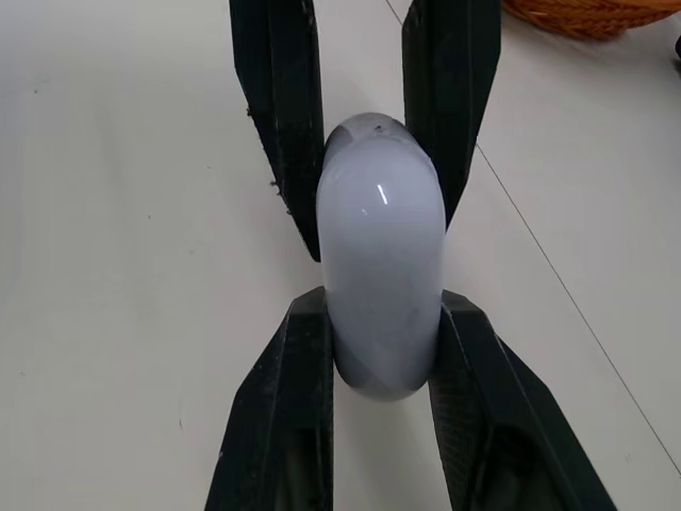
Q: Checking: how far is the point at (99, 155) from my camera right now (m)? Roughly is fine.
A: 0.23 meters.
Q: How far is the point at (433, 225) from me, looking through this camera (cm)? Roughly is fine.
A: 7 centimeters.
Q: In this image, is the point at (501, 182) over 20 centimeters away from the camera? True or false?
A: True.
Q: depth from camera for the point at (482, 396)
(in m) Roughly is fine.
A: 0.06 meters.
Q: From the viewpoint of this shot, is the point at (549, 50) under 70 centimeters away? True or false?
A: True.
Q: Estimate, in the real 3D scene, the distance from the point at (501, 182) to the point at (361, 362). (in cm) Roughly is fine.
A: 26 centimeters.
